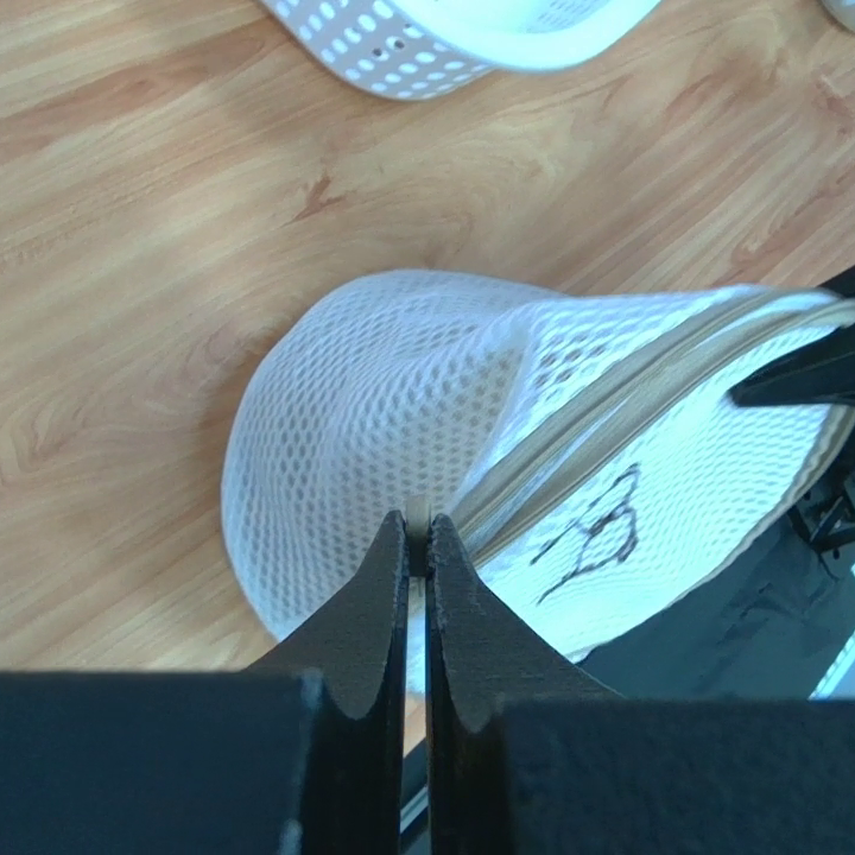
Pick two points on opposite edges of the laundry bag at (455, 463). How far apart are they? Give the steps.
Real span ≈ 18.7 cm
Endpoints: (227, 453), (815, 479)
Apparent span = √((815 − 227)² + (479 − 453)²) = 589 px
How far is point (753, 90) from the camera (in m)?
0.44
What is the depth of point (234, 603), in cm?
27.7
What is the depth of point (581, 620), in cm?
23.3
